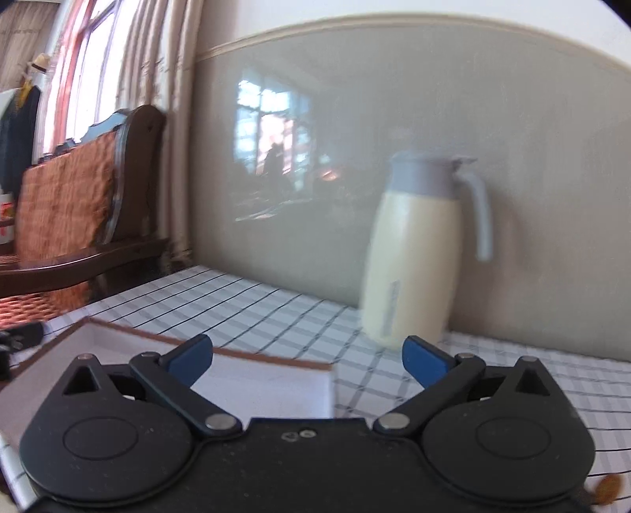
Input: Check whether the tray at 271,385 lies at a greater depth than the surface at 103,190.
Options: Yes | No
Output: No
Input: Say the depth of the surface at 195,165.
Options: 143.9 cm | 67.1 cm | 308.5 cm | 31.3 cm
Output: 67.1 cm
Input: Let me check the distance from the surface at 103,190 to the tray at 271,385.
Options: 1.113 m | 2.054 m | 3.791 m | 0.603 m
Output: 0.603 m
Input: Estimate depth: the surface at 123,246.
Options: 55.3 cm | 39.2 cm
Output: 55.3 cm
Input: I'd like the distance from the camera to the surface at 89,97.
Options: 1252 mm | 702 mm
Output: 1252 mm
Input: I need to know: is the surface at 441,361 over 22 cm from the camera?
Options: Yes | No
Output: No
